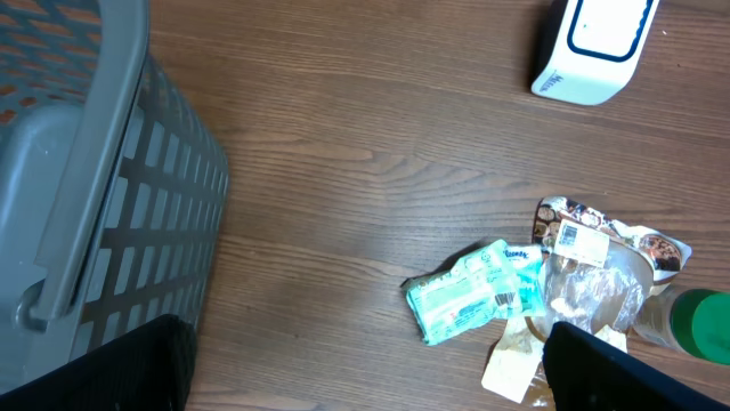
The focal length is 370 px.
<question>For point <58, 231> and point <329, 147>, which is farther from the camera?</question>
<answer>point <329, 147></answer>
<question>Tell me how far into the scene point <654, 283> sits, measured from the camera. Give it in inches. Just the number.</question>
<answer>15.4</answer>
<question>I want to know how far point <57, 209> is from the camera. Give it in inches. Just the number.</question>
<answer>5.6</answer>
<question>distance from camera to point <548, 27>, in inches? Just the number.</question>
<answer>17.1</answer>
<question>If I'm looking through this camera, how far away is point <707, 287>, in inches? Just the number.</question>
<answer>16.8</answer>
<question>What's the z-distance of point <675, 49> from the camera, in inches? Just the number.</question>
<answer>17.8</answer>
